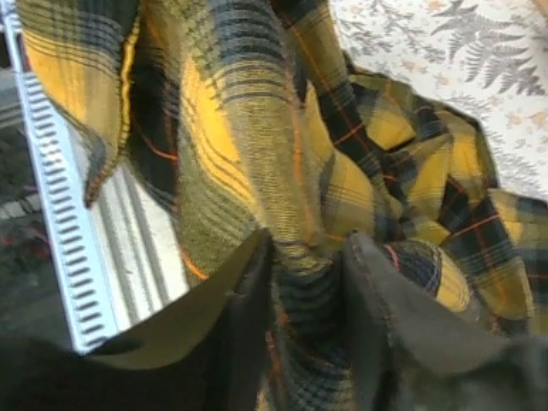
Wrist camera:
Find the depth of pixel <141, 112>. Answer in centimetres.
Measured from the camera, pixel <141, 112> is 20.7 cm away.
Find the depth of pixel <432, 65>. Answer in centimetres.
Measured from the camera, pixel <432, 65> is 60.5 cm away.
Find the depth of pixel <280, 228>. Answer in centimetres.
Measured from the camera, pixel <280, 228> is 14.1 cm away.
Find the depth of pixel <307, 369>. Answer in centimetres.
Measured from the camera, pixel <307, 369> is 14.2 cm away.
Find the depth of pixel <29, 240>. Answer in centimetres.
Measured from the camera, pixel <29, 240> is 54.0 cm away.
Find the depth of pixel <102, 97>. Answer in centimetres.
Measured from the camera, pixel <102, 97> is 19.1 cm away.
